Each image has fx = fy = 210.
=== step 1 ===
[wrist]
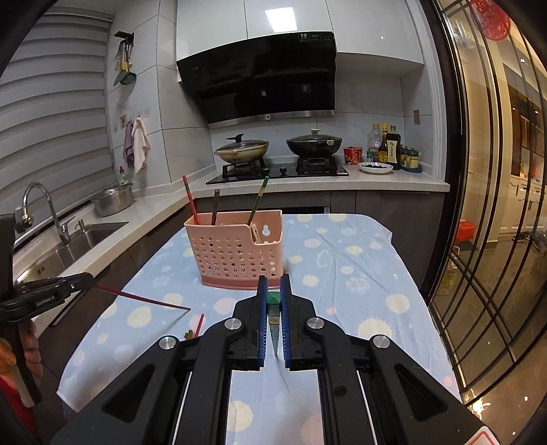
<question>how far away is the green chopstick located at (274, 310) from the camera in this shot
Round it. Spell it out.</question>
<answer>Eleven centimetres.</answer>
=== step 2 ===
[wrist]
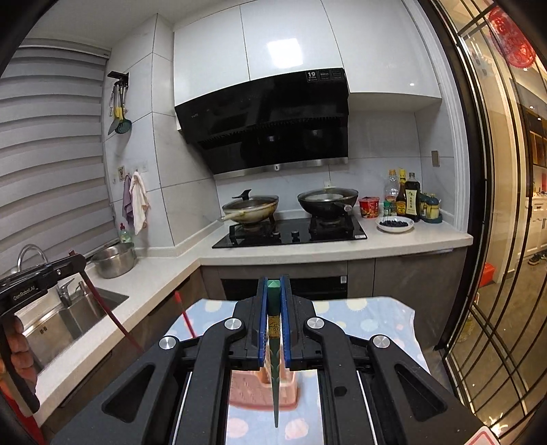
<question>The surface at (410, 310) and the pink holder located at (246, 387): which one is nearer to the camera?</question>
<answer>The pink holder located at (246, 387).</answer>
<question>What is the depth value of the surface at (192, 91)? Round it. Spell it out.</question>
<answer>Ninety centimetres.</answer>
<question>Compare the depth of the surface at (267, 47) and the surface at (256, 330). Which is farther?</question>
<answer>The surface at (267, 47).</answer>
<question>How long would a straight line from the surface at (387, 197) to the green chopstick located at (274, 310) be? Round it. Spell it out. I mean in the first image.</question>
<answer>Ninety-six centimetres.</answer>
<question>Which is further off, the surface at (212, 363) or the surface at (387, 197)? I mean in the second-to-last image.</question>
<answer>The surface at (387, 197).</answer>
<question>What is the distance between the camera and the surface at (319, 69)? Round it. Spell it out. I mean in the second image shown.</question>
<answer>Seventy-four centimetres.</answer>
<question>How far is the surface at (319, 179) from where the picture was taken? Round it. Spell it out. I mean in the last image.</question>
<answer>One hundred thirty-one centimetres.</answer>
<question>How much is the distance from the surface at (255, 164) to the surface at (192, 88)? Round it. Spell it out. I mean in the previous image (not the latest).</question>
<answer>Sixty-three centimetres.</answer>
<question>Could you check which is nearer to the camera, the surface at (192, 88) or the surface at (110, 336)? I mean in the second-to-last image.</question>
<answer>The surface at (110, 336).</answer>
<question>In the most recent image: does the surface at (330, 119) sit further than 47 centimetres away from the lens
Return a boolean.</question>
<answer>True</answer>
